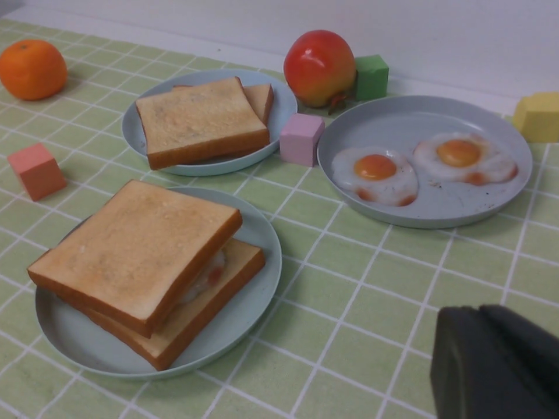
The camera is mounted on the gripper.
Depth to the toast slice at x=124, y=266, please. Report lengths in millimeters. Tell me briefly.

Roughly 376 millimetres from the viewpoint.

The red fruit at x=320, y=60 — how wide is it in reality? Report lengths in millimeters. Tell me briefly.

It measures about 73 millimetres.

Compare the depth of the red fruit at x=320, y=60 and the plate at x=77, y=338. Which is farther? Tell me briefly.

Farther: the red fruit

